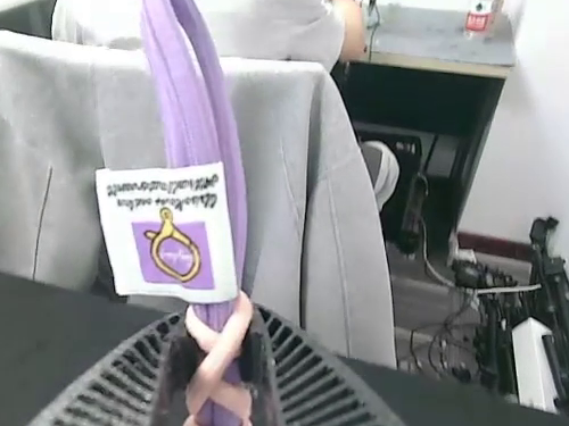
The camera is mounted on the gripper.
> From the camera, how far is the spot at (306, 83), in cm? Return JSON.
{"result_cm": 53.8}
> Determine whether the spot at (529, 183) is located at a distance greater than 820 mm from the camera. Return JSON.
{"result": true}
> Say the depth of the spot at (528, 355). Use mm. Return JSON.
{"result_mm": 1007}
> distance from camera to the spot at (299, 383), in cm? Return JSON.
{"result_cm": 10.2}
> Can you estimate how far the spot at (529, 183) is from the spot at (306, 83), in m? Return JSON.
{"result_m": 1.248}
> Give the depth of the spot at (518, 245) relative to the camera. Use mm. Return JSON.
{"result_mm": 1713}
